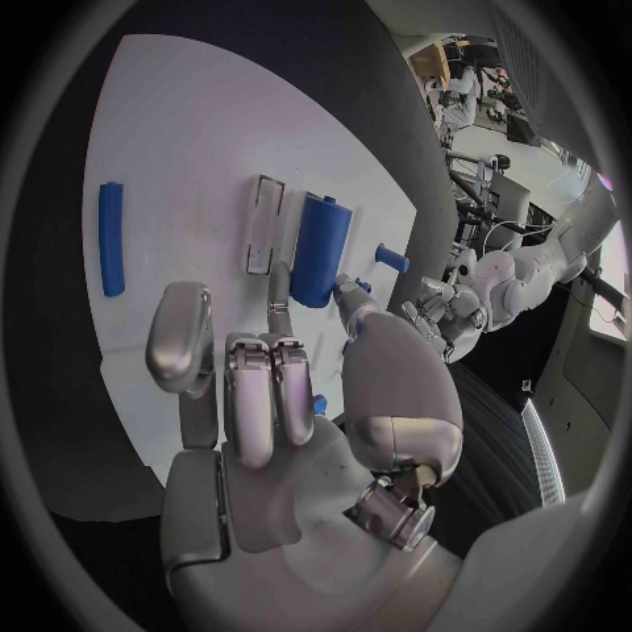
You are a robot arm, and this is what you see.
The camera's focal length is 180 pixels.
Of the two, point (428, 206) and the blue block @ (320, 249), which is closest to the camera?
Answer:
Depth-wise, of point (428, 206) and the blue block @ (320, 249), the nearer is the blue block @ (320, 249).
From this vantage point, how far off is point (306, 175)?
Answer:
The distance between the camera and point (306, 175) comes out to 12.6 cm.
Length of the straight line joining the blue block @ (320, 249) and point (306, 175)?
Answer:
The distance of the blue block @ (320, 249) from point (306, 175) is about 5.8 cm.
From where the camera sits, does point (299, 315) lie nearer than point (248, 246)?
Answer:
no
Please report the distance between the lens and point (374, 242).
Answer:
The depth at point (374, 242) is 20.7 cm.
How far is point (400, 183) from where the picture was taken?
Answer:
Point (400, 183) appears at a camera distance of 21.1 cm.
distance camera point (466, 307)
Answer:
The depth of point (466, 307) is 22.9 cm.
